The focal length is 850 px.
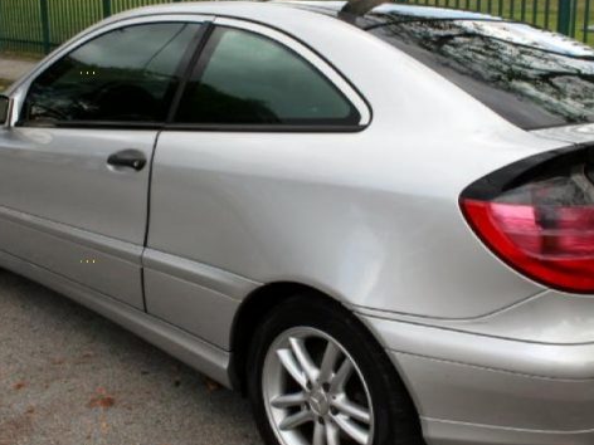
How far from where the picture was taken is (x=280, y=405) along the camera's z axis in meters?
2.89

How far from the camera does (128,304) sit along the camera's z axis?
3490 millimetres

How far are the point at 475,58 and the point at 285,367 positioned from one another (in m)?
1.23

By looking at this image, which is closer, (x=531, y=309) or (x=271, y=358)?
(x=531, y=309)

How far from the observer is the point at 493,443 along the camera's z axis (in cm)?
237

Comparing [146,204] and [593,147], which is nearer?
[593,147]

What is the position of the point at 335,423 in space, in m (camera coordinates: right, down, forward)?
(0.12, 0.64, 2.72)

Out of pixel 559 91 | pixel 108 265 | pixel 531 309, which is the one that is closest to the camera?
pixel 531 309

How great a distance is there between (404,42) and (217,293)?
108 centimetres

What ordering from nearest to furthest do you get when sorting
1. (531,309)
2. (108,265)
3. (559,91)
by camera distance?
1. (531,309)
2. (559,91)
3. (108,265)

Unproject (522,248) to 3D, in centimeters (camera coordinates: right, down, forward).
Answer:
(60, 7, 222)

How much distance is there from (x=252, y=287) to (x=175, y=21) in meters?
1.24

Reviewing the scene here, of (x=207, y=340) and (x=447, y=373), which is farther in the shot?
(x=207, y=340)

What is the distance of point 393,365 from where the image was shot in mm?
2455

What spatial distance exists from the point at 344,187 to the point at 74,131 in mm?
1618

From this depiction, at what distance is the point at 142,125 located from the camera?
3354 millimetres

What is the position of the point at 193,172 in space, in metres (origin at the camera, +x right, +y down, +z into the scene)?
(-0.37, -0.18, 3.02)

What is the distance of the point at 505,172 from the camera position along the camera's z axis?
2249 millimetres

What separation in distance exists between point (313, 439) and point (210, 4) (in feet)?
5.72

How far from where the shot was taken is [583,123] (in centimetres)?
253

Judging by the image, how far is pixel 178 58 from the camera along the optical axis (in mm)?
3337

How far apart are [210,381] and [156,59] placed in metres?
1.38

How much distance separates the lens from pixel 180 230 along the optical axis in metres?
3.10
